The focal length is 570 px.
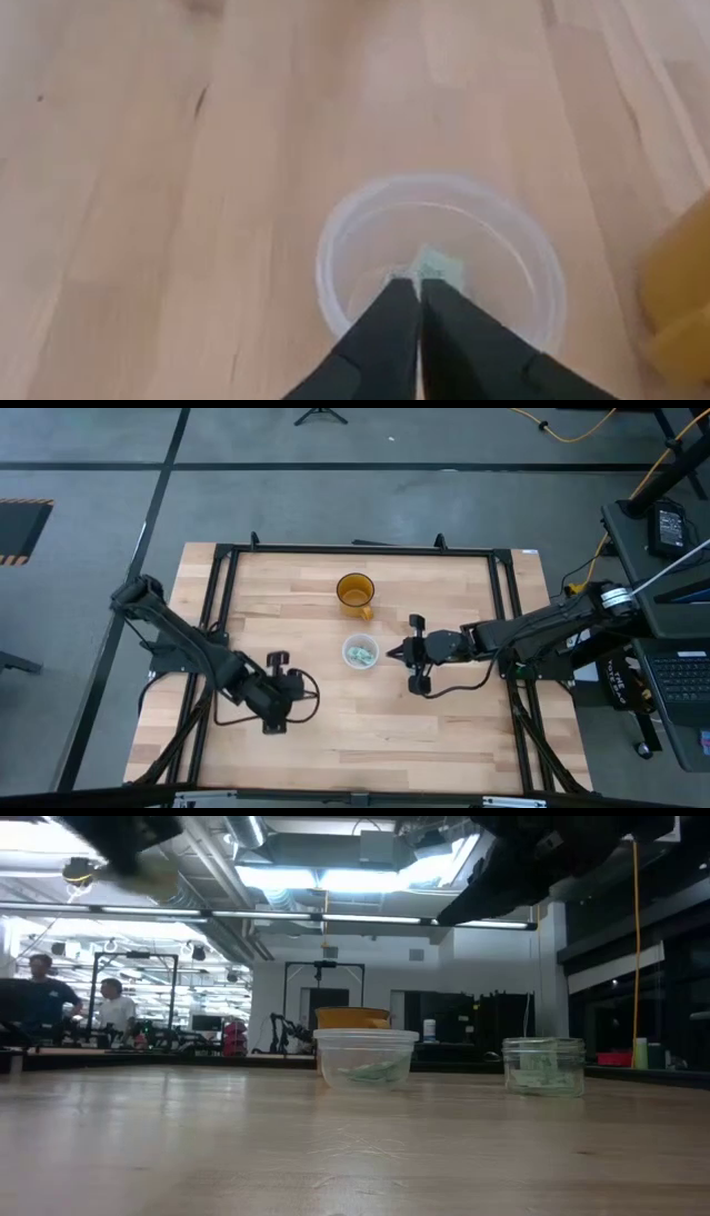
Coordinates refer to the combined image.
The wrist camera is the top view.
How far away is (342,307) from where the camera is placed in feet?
0.731

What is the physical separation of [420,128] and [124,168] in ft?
0.568

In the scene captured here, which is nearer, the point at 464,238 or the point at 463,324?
the point at 463,324

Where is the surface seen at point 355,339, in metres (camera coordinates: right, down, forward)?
(0.000, 0.019, 0.079)

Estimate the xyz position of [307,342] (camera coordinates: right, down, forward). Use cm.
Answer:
(-2.2, 6.6, 26.1)

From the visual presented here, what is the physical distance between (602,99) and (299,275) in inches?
10.14

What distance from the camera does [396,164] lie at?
33.4 cm

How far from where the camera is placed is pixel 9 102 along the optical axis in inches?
12.50

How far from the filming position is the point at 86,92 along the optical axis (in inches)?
13.01

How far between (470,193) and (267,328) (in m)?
0.113

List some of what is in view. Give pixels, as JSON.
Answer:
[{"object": "clear bin", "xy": [441, 272]}]

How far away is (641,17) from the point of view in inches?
18.46

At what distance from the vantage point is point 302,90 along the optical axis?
0.358 meters

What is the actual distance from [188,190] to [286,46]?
132mm

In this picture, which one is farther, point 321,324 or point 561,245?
point 561,245

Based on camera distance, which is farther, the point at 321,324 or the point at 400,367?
the point at 321,324

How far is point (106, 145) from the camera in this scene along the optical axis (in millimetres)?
311

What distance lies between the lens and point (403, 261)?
0.290 meters
